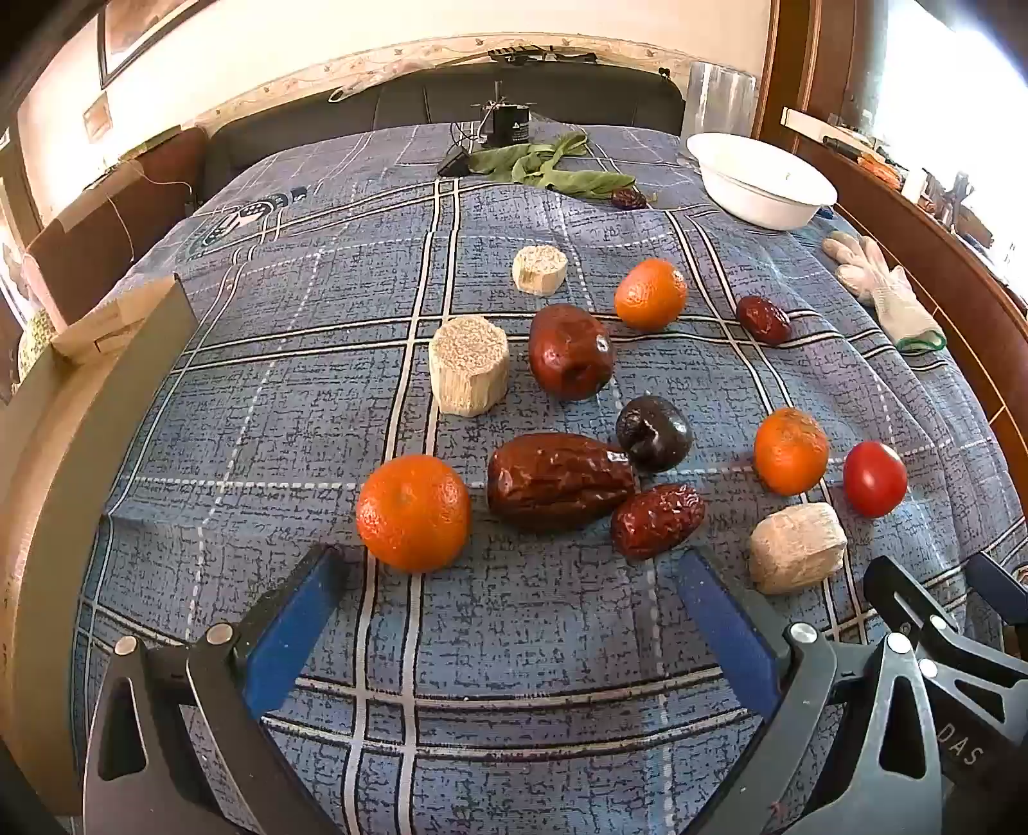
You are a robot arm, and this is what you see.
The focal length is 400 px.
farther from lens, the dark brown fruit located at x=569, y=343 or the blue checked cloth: dark brown fruit
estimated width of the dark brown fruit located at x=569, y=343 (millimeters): 30
